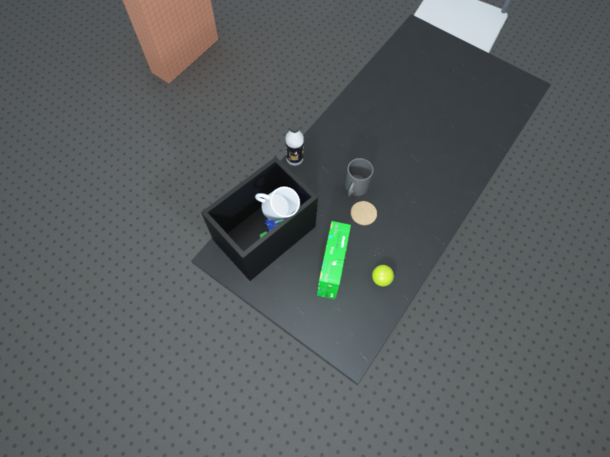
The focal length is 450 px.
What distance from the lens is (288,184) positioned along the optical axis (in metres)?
1.50

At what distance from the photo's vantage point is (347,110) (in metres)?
1.82

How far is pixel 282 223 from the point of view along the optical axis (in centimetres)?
136.5

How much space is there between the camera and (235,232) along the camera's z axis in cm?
158.7

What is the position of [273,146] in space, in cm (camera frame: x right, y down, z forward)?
(-17.8, -47.2, 260.2)

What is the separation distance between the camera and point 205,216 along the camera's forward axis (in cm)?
137.1

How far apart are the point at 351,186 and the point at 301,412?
108.0 centimetres

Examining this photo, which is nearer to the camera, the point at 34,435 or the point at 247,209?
the point at 247,209

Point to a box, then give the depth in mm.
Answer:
[333, 260], 1382 mm

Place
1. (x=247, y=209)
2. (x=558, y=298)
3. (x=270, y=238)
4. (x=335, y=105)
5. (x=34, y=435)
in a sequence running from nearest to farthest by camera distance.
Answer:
1. (x=270, y=238)
2. (x=247, y=209)
3. (x=335, y=105)
4. (x=34, y=435)
5. (x=558, y=298)

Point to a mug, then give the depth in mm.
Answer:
(280, 203), 1475 mm

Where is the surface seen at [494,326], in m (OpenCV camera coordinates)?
(0.919, 0.475, 2.191)

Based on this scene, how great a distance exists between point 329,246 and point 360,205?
0.30 m

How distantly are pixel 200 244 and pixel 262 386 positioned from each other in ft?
2.56

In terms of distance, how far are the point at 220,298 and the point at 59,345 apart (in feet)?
2.50

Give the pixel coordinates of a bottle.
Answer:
(294, 146)

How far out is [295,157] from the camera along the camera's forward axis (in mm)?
1658

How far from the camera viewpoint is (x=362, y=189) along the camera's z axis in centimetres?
162.3

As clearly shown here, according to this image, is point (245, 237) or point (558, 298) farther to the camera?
point (558, 298)

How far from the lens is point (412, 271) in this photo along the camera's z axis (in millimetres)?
1541

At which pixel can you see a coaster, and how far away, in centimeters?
(363,213), 162.5 centimeters
